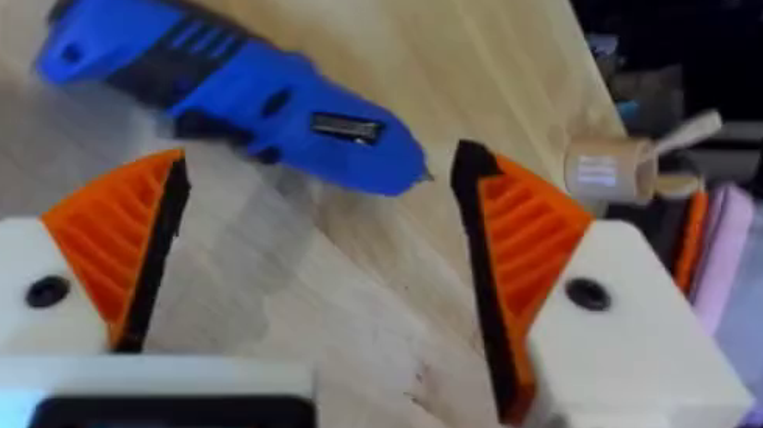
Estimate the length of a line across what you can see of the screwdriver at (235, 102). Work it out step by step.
Real size ≈ 4.6 cm
Edges: (221, 137), (261, 39)
Size in pixels = sqrt((261 - 221)^2 + (137 - 39)^2) = 106 px
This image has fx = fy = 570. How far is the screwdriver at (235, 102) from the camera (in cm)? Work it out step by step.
Distance = focal length * real size / size in pixels = 570 * 4.6 / 106 = 24.7 cm
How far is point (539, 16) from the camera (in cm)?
47.1
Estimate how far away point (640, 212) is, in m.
0.543
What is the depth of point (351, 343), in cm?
33.4
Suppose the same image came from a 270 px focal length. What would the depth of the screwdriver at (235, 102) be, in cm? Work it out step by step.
Distance = focal length * real size / size in pixels = 270 * 4.6 / 106 = 11.7 cm
